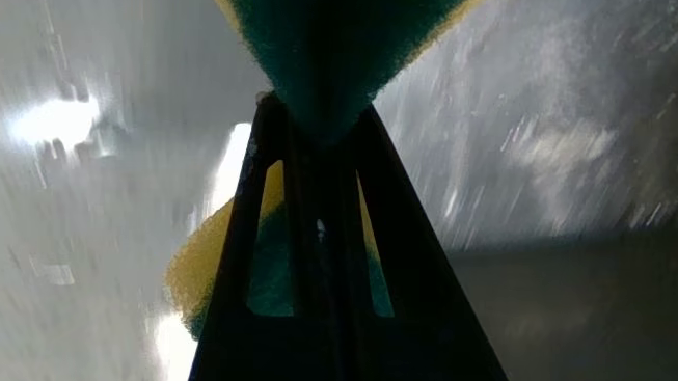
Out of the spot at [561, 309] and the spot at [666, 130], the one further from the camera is the spot at [666, 130].
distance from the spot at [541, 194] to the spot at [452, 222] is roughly 7.3cm
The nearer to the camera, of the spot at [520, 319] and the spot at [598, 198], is the spot at [520, 319].
